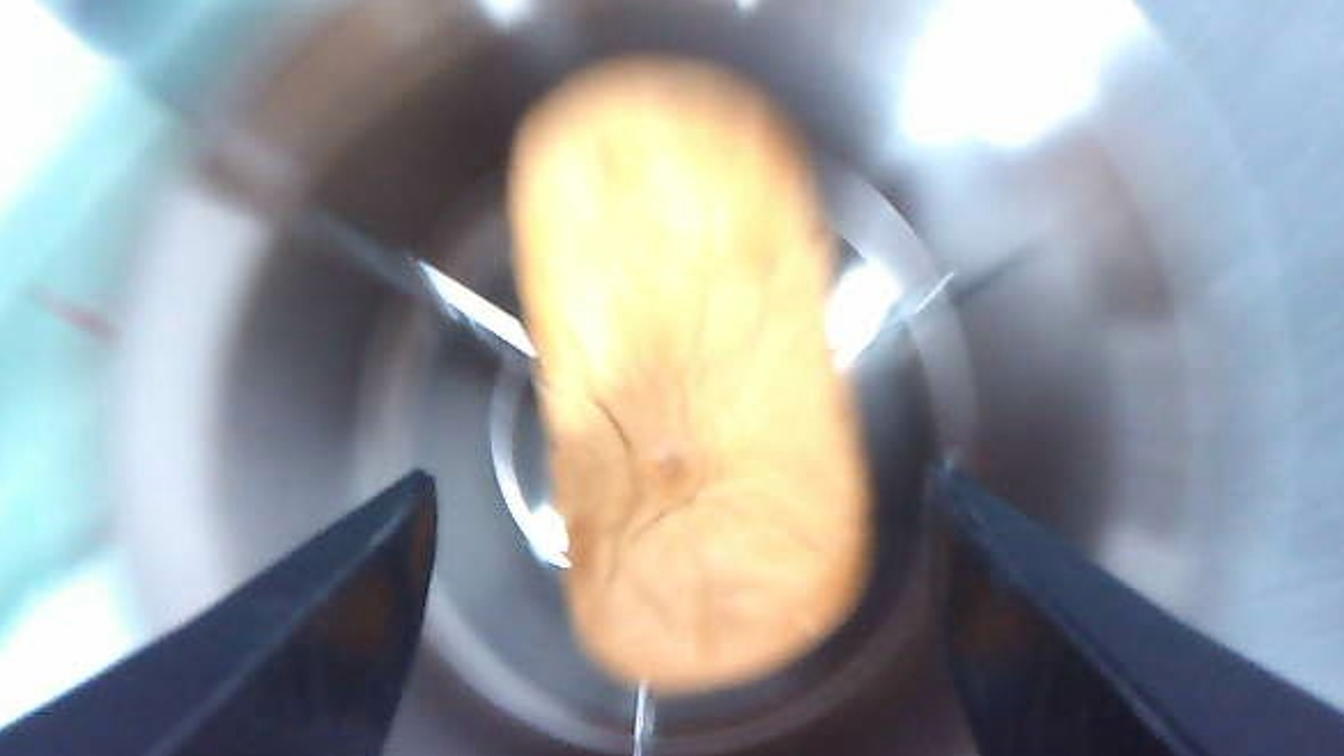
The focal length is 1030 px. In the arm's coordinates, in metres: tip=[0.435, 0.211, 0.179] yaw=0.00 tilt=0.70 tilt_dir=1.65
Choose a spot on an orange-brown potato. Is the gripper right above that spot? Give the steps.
Orange-brown potato: pixel (694, 371)
Where the gripper would land: (690, 512)
Gap right in the image ~ 0.001 m
Gap up in the image ~ 0.018 m
Image right, in the arm's axes = (cos(yaw), sin(yaw)) = (cos(0.00), sin(0.00)) = (1.000, 0.000)
Image up, in the arm's axes = (-sin(yaw), cos(yaw)) = (0.000, 1.000)
Move = gap right * image right + gap up * image up = 0.001 * (1.000, 0.000) + 0.018 * (0.000, 1.000) = (0.001, 0.018) m
Target = tip + move = (0.435, 0.211) + (0.001, 0.018) = (0.436, 0.229) m
Length of the move = sqrt(0.001**2 + 0.018**2) = 0.018 m
Lined up (within 0.02 m)? 0.018 < 0.02, so yes
